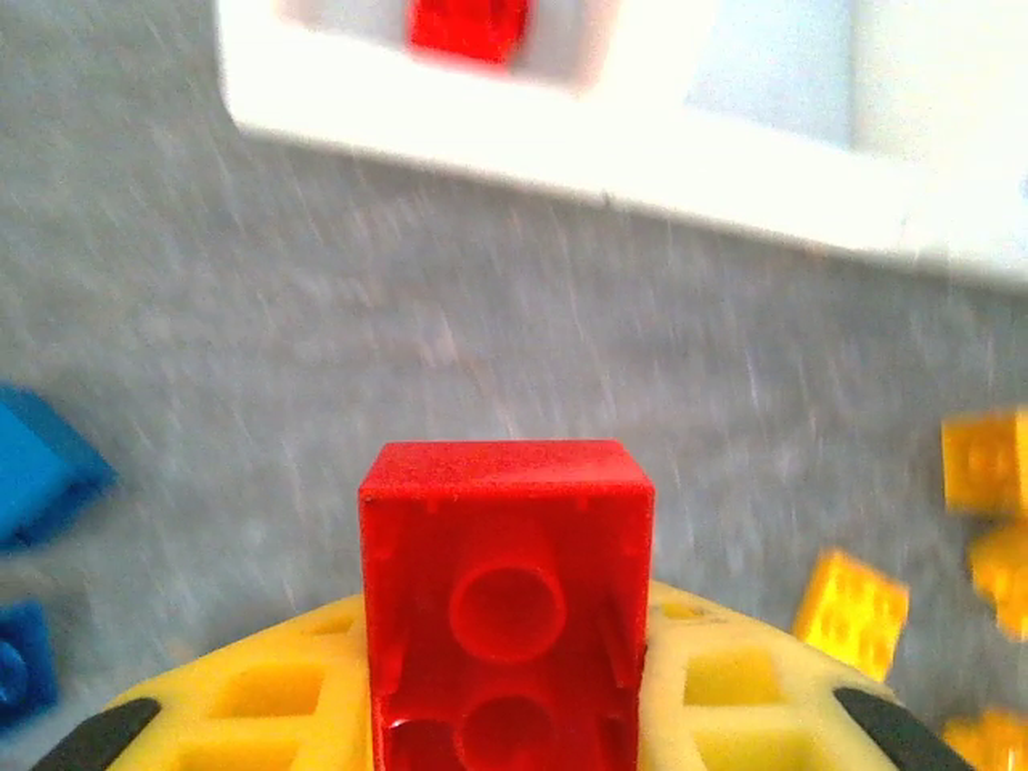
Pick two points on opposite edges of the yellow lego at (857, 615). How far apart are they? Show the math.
True size ≈ 3.4 cm
Opposite edges: (809, 589), (898, 637)
Apparent size = √((898 - 809)² + (637 - 589)²) = 101 px
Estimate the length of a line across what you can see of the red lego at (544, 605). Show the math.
True size ≈ 3.0 cm
Opposite edges: (367, 605), (646, 605)
Apparent size = 646 - 367 = 279 px
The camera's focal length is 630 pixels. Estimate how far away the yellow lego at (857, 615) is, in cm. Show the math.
Distance = focal length × true size / apparent size = 630 × 3.4 / 101 = 21.2 cm
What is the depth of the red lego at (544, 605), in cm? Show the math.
Distance = focal length × true size / apparent size = 630 × 3.0 / 279 = 6.8 cm
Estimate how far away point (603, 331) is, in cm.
22.9
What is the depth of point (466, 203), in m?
0.229
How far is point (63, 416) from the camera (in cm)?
19.3
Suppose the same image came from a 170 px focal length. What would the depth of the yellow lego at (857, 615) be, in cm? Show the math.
Distance = focal length × true size / apparent size = 170 × 3.4 / 101 = 5.7 cm
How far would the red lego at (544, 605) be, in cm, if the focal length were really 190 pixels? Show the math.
Distance = focal length × true size / apparent size = 190 × 3.0 / 279 = 2.0 cm
